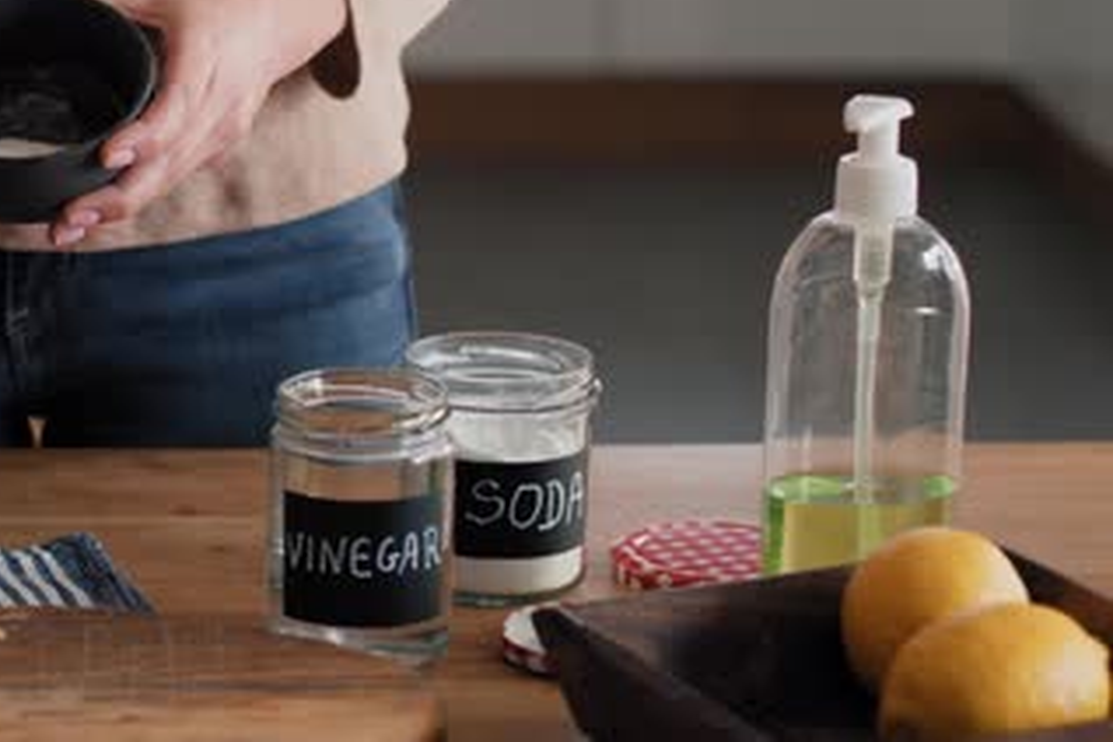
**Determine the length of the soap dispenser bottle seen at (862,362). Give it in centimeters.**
Estimated 19.0 cm.

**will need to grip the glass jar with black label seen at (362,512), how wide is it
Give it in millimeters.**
The glass jar with black label seen at (362,512): about 70 mm.

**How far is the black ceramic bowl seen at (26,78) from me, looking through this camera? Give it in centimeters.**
About 200.9 cm from the camera.

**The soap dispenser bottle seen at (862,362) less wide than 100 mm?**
yes

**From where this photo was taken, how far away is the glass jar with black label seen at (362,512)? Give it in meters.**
The glass jar with black label seen at (362,512) sits about 1.868 m away.

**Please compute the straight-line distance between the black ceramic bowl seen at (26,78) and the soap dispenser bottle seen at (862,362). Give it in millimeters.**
That's roughly 365 mm.

